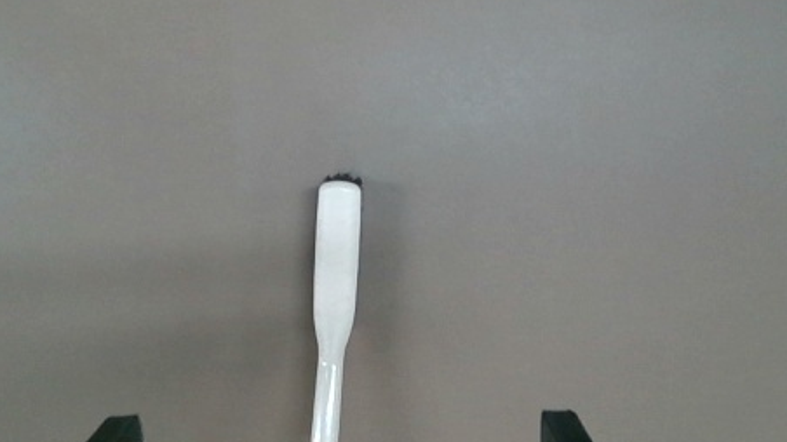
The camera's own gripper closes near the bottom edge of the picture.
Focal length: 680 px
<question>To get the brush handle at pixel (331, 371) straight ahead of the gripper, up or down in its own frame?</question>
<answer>down</answer>
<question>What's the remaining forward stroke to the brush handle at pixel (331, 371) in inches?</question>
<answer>16.4</answer>
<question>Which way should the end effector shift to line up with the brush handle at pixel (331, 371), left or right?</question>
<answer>left</answer>
